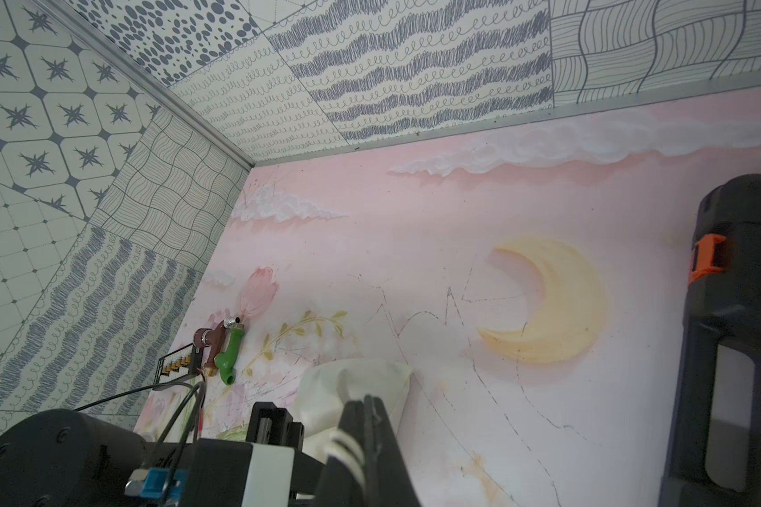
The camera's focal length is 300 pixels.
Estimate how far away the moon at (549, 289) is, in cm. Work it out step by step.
Real size ≈ 14.5 cm
Edges: (533, 362), (560, 241)
Apparent size = sqrt((560 - 533)^2 + (362 - 241)^2) = 124 px
Depth = focal length * real size / apparent size = 300 * 14.5 / 124 = 35.1 cm
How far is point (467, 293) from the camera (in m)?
0.41
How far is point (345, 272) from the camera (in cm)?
54.5
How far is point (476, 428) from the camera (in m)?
0.34
